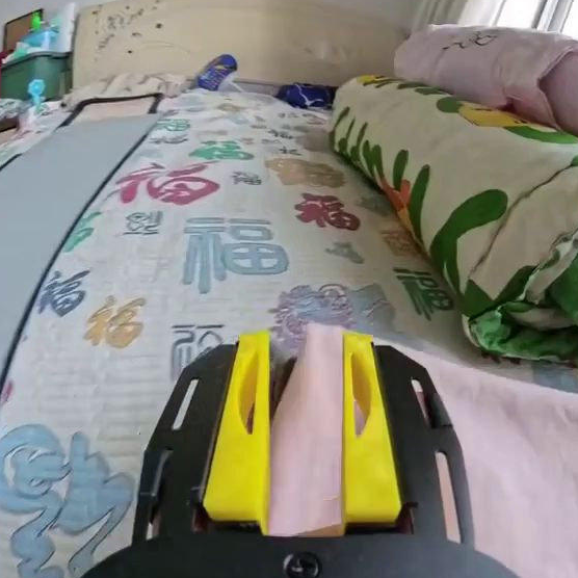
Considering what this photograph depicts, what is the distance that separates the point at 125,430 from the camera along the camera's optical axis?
333 mm

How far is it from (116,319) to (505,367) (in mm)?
795

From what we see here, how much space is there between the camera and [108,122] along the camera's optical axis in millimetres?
1394

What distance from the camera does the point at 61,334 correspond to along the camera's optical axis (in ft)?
1.35

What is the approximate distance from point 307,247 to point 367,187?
1.707ft

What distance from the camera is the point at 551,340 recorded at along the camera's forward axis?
54.6 centimetres

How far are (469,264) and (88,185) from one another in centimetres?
102.9

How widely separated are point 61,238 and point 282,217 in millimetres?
550

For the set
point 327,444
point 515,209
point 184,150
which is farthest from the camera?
point 184,150

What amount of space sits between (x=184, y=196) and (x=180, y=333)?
0.47 metres

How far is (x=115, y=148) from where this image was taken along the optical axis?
103.9cm

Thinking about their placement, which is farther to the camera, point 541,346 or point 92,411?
point 541,346

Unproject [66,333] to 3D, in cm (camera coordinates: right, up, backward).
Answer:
(-38.0, -5.8, -41.4)

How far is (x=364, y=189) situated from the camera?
1.03m

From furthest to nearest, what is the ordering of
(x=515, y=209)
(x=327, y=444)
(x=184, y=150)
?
(x=184, y=150)
(x=515, y=209)
(x=327, y=444)

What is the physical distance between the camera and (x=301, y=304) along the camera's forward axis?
21.86 inches

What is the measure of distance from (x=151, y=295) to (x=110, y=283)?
0.09 metres

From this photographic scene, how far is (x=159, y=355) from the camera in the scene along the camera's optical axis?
0.42 meters

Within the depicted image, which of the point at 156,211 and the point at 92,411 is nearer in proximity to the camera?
the point at 92,411

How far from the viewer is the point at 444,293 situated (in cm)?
67.3

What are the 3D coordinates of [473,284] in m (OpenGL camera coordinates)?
(0.337, 0.020, -0.479)

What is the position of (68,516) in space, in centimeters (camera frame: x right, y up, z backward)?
(-29.1, -26.8, -23.3)

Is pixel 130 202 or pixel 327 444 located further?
pixel 130 202
